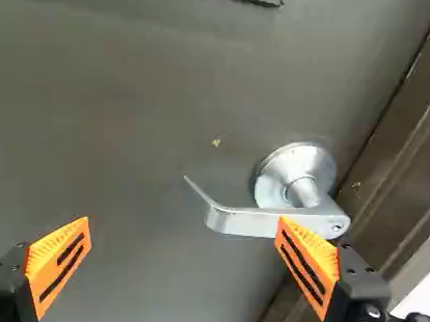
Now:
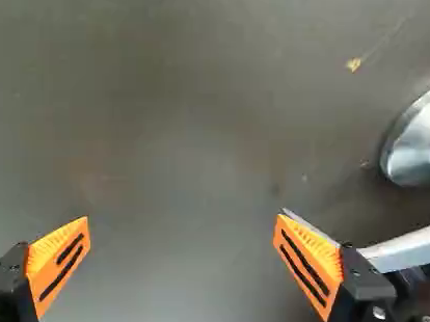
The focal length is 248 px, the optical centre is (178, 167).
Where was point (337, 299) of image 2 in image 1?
on the gripper
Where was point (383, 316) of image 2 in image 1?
on the gripper
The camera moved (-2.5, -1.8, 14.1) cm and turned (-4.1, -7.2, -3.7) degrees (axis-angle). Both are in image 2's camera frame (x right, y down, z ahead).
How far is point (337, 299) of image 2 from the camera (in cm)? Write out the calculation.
Match in image 1: it moves with the camera, so can't triangulate
Depth: about 11.5 cm
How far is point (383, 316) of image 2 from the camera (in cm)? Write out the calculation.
Match in image 1: it moves with the camera, so can't triangulate
Depth: about 10.1 cm
